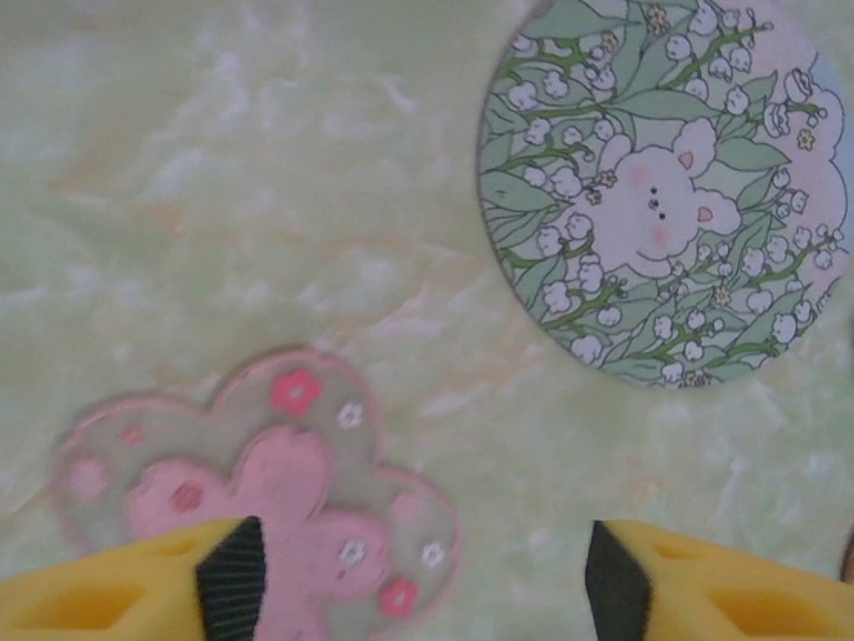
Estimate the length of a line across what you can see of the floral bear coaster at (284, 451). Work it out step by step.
Real span ≈ 13.6 cm
Edge pixels: (143, 397), (411, 620)
Span in the image = √((411 − 143)² + (620 − 397)²) = 349 px
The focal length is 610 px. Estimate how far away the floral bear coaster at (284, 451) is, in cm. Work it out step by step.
Distance = focal length × real span ÷ span in the image = 610 × 13.6 ÷ 349 = 23.8 cm
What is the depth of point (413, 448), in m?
0.24
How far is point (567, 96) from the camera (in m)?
0.25
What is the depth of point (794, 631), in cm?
6.1
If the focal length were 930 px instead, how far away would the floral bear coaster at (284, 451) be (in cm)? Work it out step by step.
Distance = focal length × real span ÷ span in the image = 930 × 13.6 ÷ 349 = 36.2 cm
